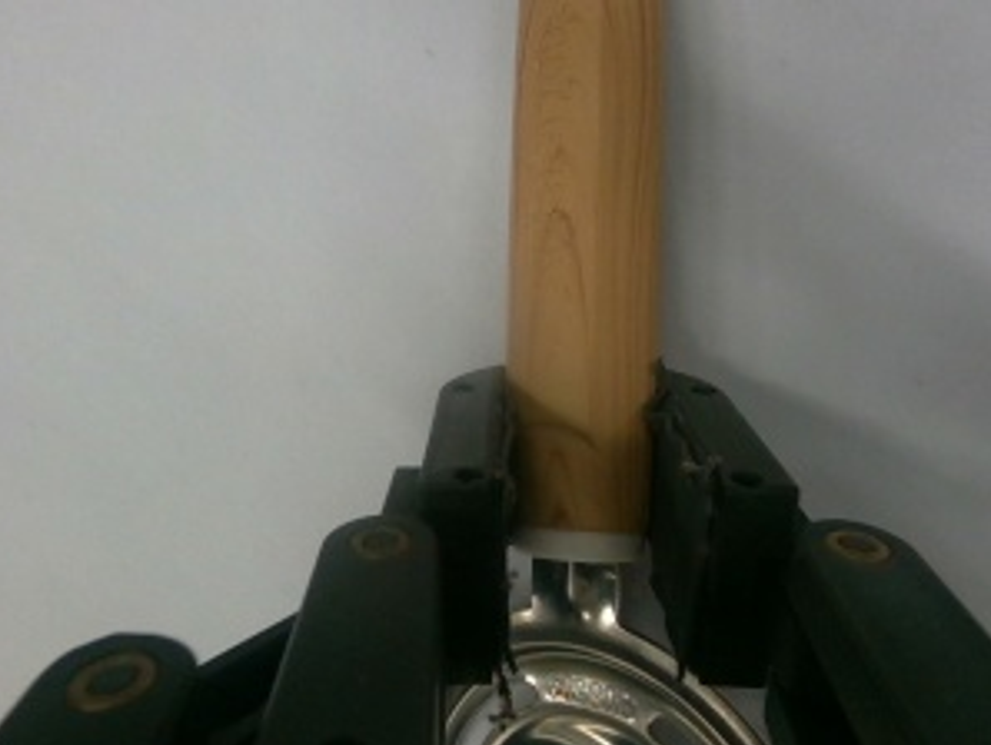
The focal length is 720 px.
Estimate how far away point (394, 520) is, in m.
0.076
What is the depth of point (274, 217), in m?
0.127
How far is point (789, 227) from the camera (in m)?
0.111
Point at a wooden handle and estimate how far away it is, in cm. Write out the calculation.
Position in the image: (586, 197)
Edge pixels: (512, 271), (655, 274)
Size in the image = √((655 - 512)² + (274 - 271)²) = 143 px
Physical size ≈ 1.8 cm
Depth = focal length × physical size / size in the image = 720 × 1.8 / 143 = 9.1 cm
